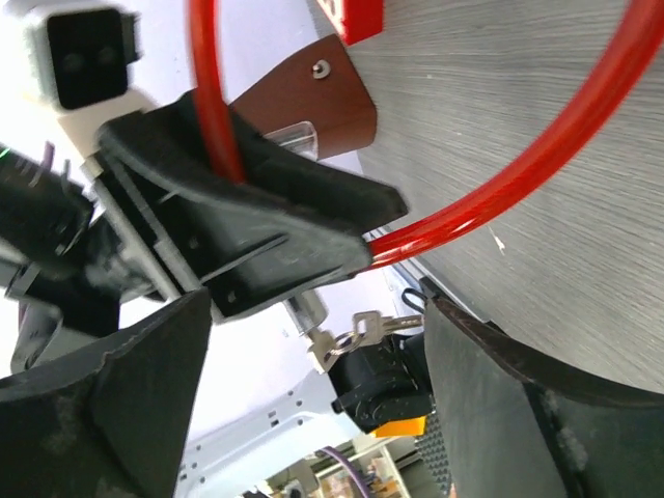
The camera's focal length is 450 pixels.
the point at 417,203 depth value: 0.460m
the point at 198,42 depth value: 0.171m
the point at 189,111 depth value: 0.210m
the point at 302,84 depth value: 0.455m
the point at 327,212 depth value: 0.197m
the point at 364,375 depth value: 0.417m
